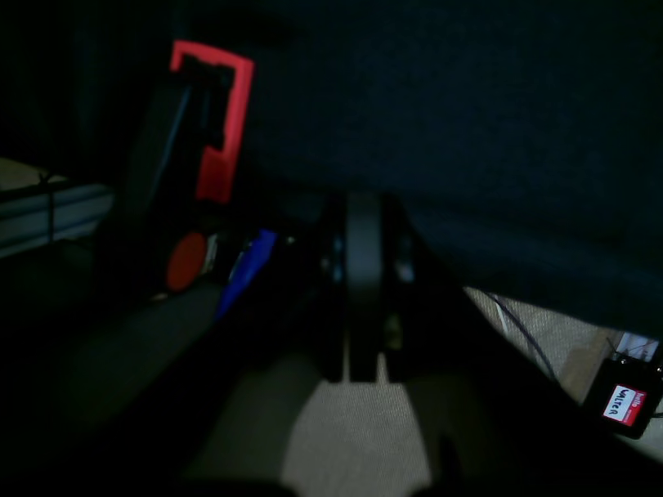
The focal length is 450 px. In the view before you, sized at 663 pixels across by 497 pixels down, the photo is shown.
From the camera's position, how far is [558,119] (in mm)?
136

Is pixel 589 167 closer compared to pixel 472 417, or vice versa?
pixel 472 417

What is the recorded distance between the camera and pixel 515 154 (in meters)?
0.143

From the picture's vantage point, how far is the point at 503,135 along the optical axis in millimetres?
143

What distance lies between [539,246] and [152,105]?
137mm

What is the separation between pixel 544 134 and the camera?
0.138 m

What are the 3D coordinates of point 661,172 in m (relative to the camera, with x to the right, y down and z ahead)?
(0.102, -0.024, 0.130)

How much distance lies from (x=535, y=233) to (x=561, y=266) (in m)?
0.015

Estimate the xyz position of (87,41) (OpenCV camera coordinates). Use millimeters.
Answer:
(-94, -80, 176)

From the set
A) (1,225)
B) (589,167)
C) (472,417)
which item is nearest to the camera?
(472,417)

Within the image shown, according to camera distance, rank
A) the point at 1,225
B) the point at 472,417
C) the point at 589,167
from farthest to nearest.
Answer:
the point at 1,225, the point at 589,167, the point at 472,417

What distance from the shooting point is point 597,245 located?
14.3 centimetres

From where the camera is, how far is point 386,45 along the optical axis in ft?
0.479

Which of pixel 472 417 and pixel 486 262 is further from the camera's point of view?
pixel 486 262

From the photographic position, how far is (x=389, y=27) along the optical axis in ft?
0.473

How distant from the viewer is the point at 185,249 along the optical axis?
159mm

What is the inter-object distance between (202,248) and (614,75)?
0.488 feet

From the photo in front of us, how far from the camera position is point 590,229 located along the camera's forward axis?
0.468 feet

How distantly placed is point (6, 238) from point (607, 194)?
0.543 metres

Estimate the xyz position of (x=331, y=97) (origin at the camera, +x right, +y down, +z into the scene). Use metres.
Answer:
(0.000, -0.053, 0.157)

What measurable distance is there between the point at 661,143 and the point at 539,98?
0.128ft

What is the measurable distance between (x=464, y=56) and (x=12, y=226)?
1.665ft
